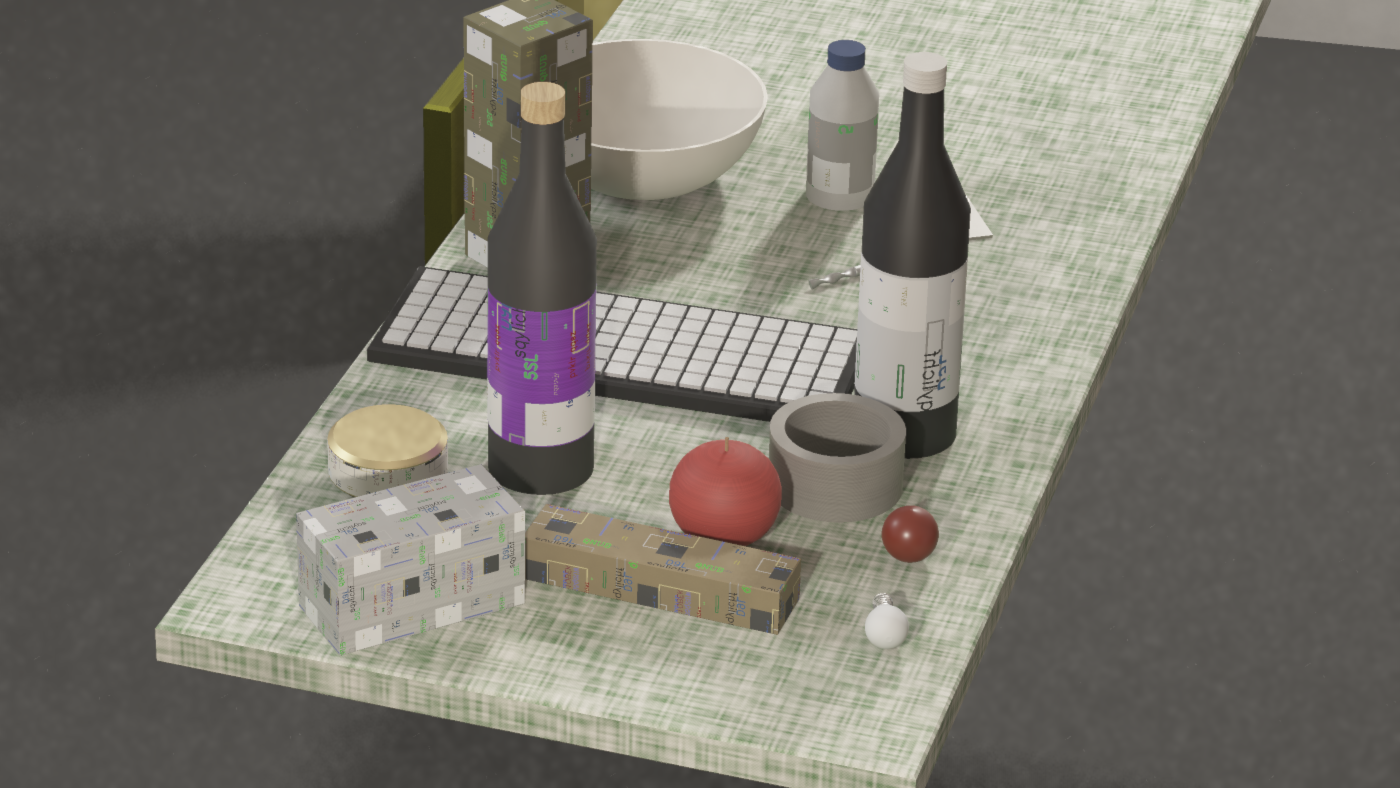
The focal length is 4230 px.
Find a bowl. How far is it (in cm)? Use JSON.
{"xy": [668, 116], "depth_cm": 346.3}
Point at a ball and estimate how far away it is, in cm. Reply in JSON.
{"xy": [910, 534], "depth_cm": 291.3}
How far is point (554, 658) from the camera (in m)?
2.83
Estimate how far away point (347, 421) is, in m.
3.01
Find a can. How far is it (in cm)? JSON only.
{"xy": [385, 449], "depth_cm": 298.3}
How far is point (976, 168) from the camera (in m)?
3.44
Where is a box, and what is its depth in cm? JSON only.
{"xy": [410, 559], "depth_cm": 281.4}
